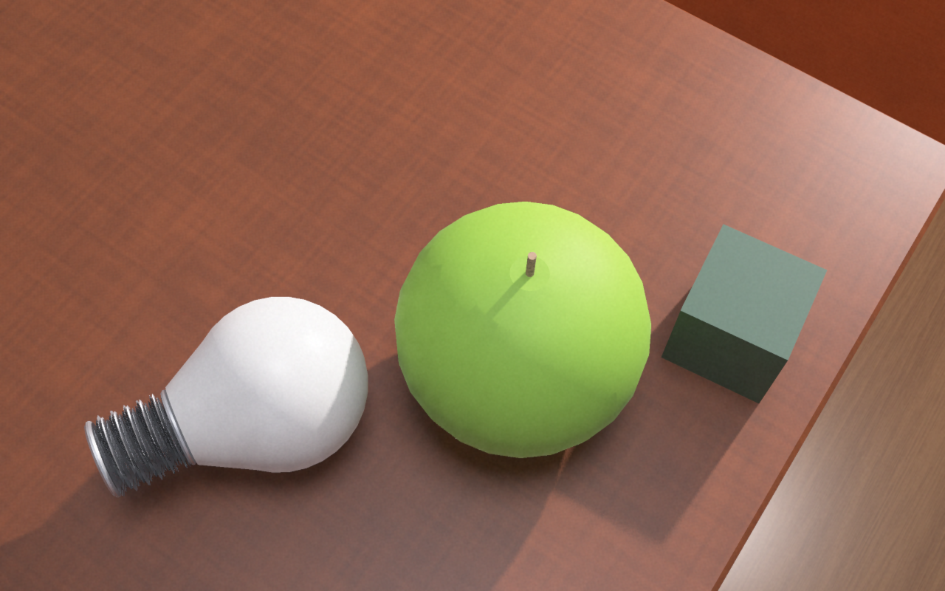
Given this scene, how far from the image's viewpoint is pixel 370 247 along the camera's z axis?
407mm

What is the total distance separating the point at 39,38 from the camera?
1.471ft

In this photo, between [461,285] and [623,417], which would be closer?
[461,285]

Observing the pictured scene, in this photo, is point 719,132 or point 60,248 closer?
point 60,248

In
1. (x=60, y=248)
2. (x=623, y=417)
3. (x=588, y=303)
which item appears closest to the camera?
(x=588, y=303)

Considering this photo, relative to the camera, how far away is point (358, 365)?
34.4cm

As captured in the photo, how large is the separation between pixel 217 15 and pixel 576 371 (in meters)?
0.23

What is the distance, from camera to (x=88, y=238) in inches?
16.01

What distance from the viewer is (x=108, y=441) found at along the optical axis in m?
0.33

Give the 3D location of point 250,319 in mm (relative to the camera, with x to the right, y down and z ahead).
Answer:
(-67, 7, 336)

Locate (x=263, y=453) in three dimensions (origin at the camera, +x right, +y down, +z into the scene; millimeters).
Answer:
(-62, 47, 333)

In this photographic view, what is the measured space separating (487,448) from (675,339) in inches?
3.13

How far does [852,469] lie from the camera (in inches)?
47.88

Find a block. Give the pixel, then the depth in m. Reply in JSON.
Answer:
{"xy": [743, 314], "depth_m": 0.357}

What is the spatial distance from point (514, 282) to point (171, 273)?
0.477ft

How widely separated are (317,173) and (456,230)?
103mm

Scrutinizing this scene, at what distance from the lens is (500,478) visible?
1.209 feet

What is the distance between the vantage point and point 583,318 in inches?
12.51
